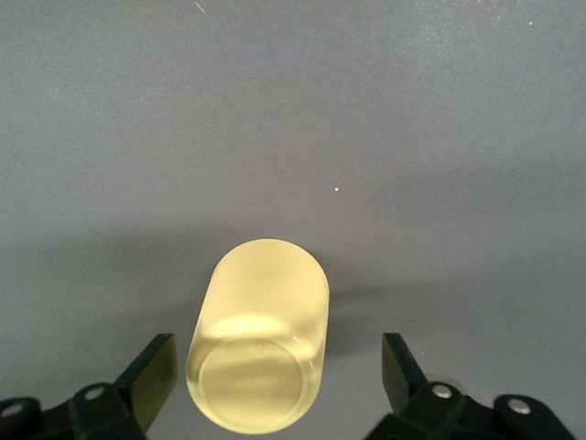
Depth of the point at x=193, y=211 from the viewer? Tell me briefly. Roughly 0.216 m from the viewpoint.
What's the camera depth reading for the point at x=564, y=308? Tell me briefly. Roughly 0.233 m.
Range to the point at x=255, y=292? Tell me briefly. Looks like 0.164 m.
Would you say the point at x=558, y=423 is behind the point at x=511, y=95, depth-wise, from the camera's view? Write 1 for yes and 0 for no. 0
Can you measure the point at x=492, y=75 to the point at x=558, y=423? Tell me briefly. Looks like 0.179 m.
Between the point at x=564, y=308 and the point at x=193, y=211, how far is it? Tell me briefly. I get 0.250 m.
